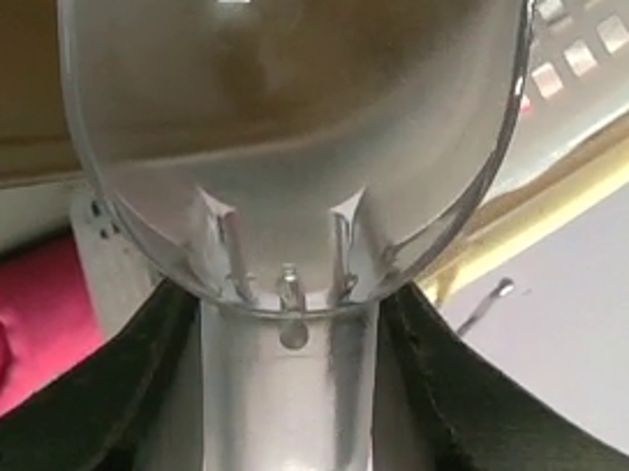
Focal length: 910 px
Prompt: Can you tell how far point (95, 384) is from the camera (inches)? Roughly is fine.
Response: 4 inches

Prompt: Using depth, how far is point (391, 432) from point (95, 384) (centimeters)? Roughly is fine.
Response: 3 centimeters

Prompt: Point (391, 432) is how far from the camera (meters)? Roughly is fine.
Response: 0.11 meters

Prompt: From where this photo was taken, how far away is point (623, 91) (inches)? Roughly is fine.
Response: 8 inches

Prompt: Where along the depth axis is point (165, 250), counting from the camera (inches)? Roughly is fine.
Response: 5 inches

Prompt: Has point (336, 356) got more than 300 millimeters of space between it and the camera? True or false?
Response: False

